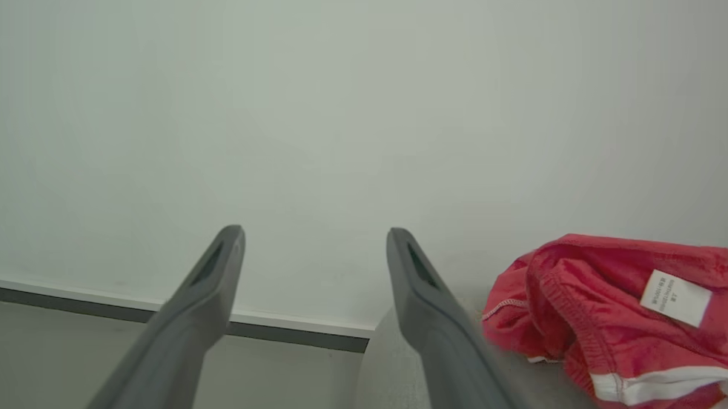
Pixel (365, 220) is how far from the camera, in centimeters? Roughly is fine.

70 centimeters

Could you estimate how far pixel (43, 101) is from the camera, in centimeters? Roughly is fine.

60 centimeters

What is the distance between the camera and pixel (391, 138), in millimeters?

646 millimeters

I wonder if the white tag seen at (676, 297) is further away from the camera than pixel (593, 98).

no

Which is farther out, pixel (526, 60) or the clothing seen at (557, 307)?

pixel (526, 60)

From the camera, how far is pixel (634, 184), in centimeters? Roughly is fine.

68 centimeters

